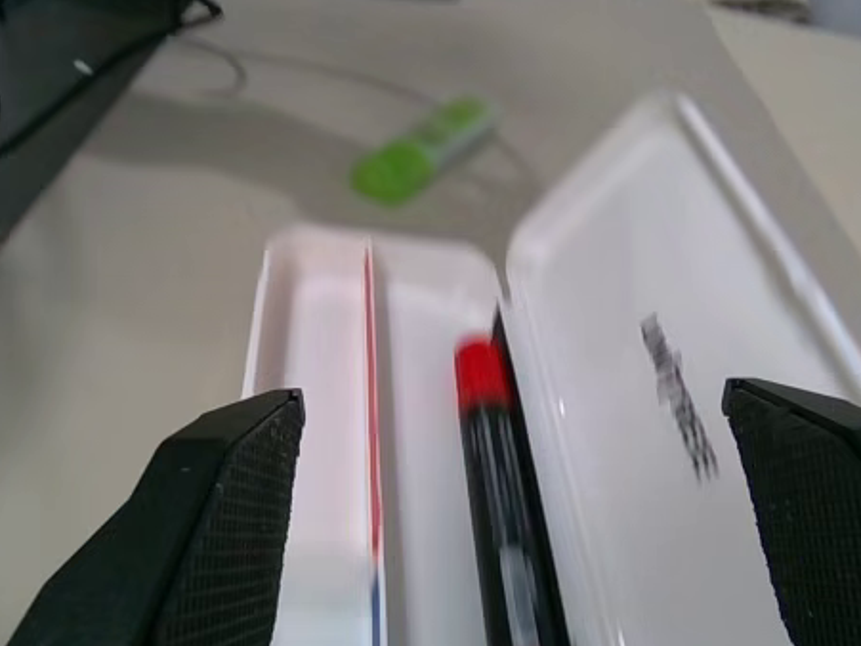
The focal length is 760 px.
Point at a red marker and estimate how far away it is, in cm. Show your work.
Position in the image: (506, 536)
Endpoints: (473, 528), (543, 519)
Span in pixels = √((543 − 473)² + (528 − 519)²) = 71 px
True span ≈ 1.9 cm
Distance from the camera = focal length × true span ÷ span in pixels = 760 × 1.9 ÷ 71 = 20.3 cm
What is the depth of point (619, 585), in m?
0.191
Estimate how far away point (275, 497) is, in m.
0.091
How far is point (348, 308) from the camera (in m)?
0.277
